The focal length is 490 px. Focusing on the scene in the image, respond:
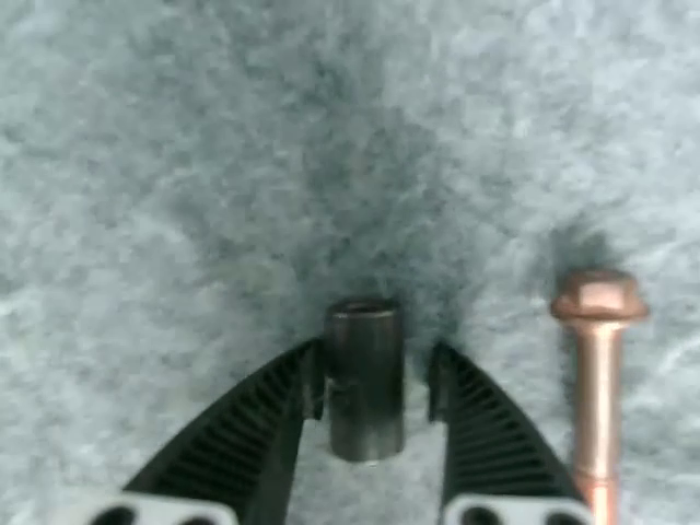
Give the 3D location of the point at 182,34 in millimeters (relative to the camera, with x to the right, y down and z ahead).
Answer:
(-47, -59, 128)

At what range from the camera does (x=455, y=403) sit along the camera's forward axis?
0.339 feet

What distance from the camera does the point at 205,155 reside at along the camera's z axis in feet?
0.44

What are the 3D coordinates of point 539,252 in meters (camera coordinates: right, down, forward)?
(0.047, -0.003, 0.132)

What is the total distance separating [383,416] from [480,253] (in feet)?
0.17

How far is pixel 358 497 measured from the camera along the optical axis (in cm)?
15.1

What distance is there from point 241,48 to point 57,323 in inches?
3.71

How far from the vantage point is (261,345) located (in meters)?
0.14

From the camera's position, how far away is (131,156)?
134 mm

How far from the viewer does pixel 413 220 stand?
0.13 metres

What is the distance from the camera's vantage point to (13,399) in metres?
0.15

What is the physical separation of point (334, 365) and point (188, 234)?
0.05 m

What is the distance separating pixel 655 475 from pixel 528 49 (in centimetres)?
12.2

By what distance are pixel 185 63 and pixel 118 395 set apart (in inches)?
3.81

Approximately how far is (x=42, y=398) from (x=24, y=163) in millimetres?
69

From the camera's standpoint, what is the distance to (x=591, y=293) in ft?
0.41

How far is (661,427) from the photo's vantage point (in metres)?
0.14

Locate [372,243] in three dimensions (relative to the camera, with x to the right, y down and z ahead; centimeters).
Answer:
(0.2, -0.5, 13.5)
